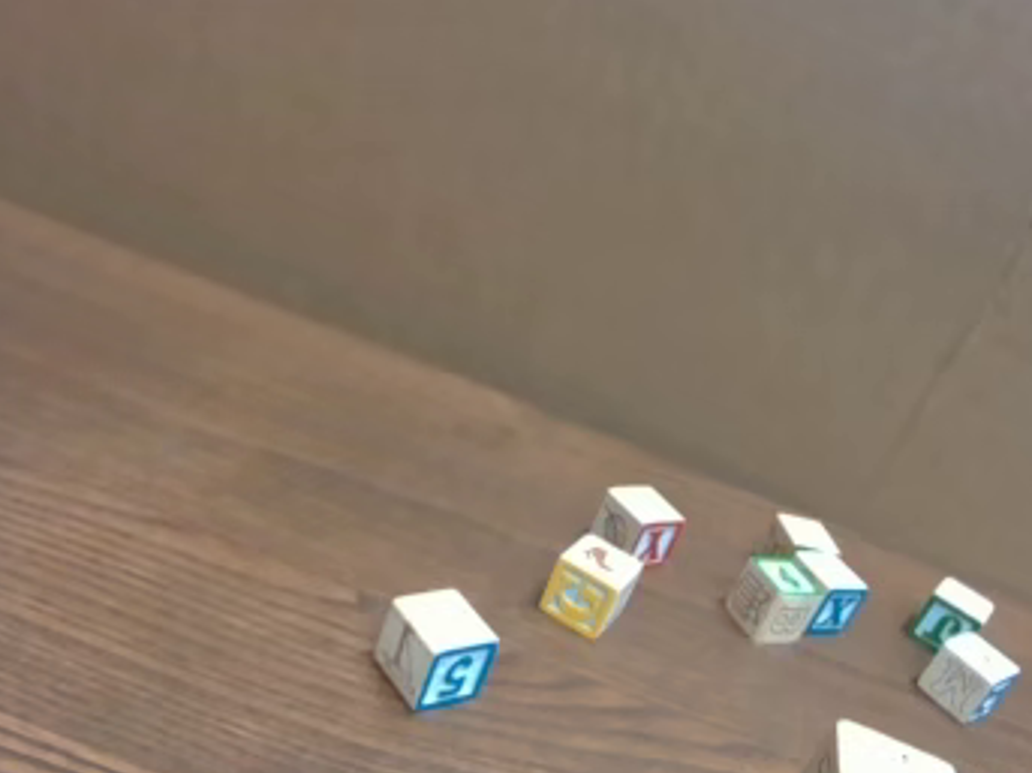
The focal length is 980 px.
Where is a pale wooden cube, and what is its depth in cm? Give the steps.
Location: (639, 524)
Opposite edges: (606, 500), (676, 541)
Span in pixels = √((676 − 606)² + (541 − 500)²) = 81 px
Actual span ≈ 4.1 cm
Depth = focal length × actual span ÷ span in pixels = 980 × 4.1 ÷ 81 = 49.6 cm
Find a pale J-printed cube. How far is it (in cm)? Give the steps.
Location: (437, 648)
Opposite edges: (395, 604), (476, 696)
Span in pixels = √((476 − 395)² + (696 − 604)²) = 123 px
Actual span ≈ 4.6 cm
Depth = focal length × actual span ÷ span in pixels = 980 × 4.6 ÷ 123 = 36.7 cm
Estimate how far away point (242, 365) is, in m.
0.531
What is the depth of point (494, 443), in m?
0.561
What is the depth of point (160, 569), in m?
0.369
